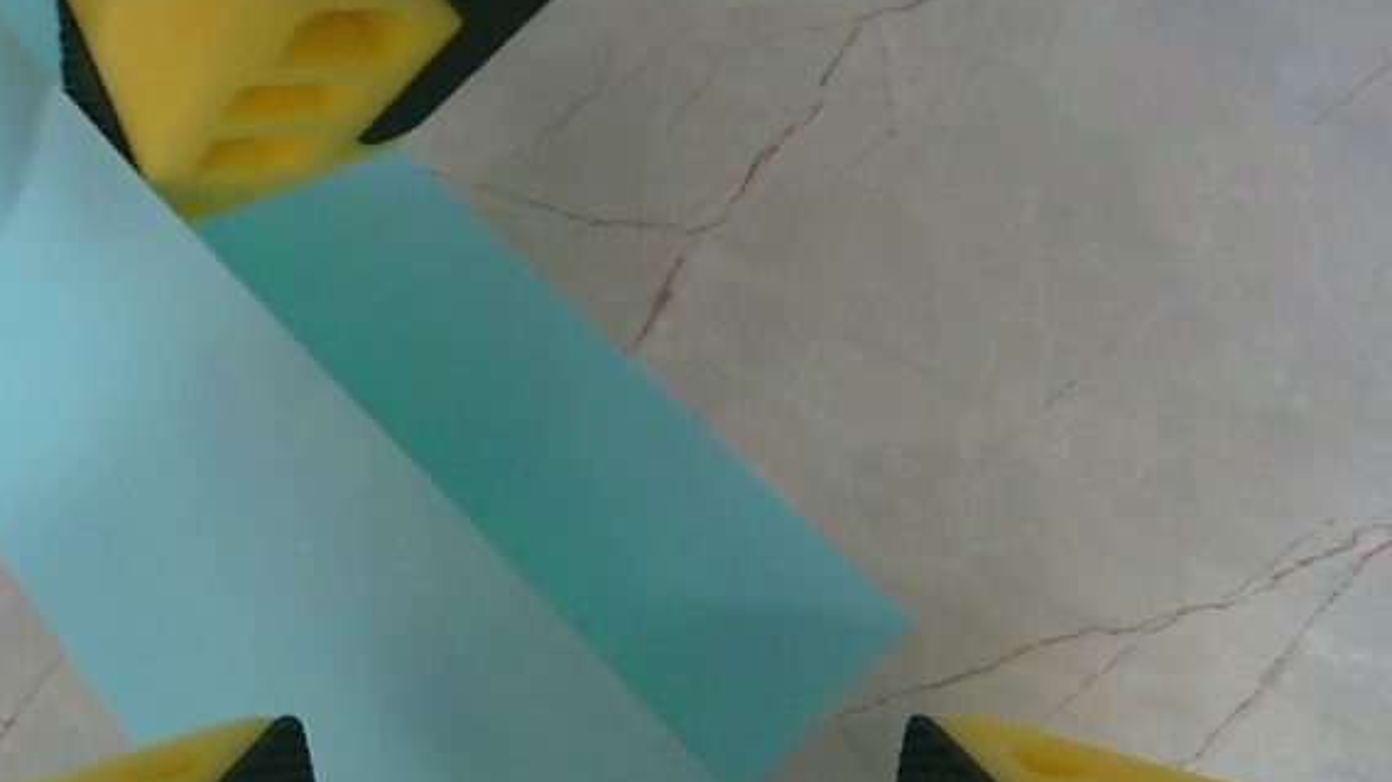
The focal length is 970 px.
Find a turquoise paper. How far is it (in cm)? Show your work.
Pixel: (697, 584)
Edge pixels: (469, 514), (623, 360)
Size in the image = √((623 - 469)² + (514 - 360)²) = 218 px
True size ≈ 3.0 cm
Distance = focal length × true size / size in the image = 970 × 3.0 / 218 = 13.3 cm
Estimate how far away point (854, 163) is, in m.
0.125
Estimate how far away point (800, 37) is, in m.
0.130
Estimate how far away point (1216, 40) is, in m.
0.114
